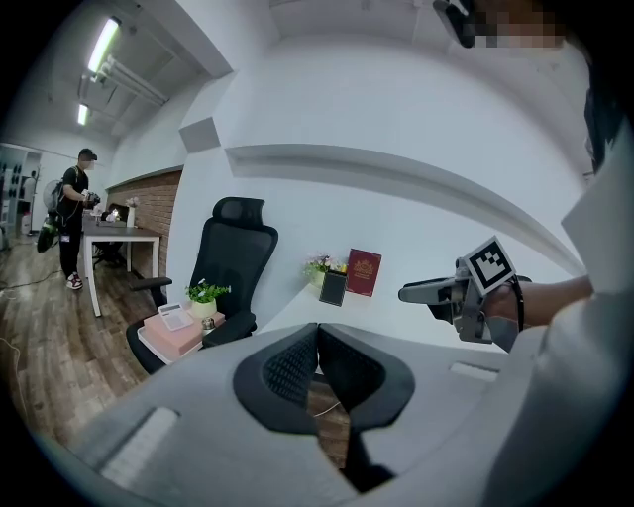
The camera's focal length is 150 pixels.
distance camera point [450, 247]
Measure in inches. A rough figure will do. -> Around 29in.
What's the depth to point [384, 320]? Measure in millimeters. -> Around 484mm.
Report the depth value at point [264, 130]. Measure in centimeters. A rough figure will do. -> Around 73cm.
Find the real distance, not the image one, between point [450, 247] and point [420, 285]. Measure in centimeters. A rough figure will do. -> Around 80cm.
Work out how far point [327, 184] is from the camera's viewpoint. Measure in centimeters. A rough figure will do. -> Around 85cm.
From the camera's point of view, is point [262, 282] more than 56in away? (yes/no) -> No.
